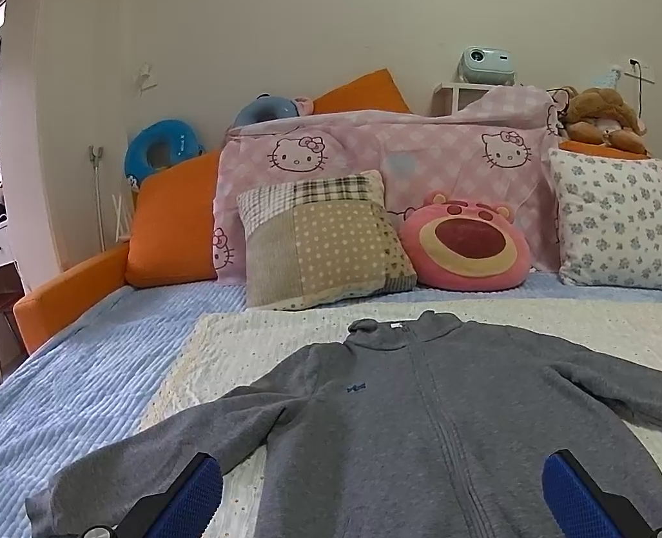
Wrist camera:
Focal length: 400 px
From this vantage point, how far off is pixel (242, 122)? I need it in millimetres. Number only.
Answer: 1279
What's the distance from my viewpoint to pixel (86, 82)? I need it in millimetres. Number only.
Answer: 1194
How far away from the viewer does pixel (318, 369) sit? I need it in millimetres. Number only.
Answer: 626
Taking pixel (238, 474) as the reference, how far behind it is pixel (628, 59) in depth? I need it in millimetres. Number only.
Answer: 649
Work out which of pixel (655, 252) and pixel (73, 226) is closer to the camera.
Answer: pixel (655, 252)
